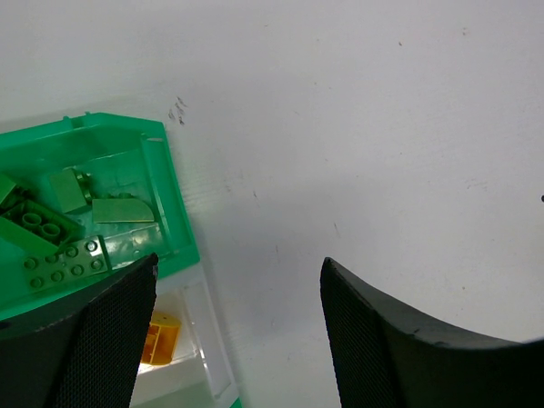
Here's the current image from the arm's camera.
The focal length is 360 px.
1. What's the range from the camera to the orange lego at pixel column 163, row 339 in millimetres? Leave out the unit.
281
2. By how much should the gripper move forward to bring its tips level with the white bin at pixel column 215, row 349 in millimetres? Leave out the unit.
22
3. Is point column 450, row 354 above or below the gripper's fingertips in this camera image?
below
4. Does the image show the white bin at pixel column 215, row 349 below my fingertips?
yes
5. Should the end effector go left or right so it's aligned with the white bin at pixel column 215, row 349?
left
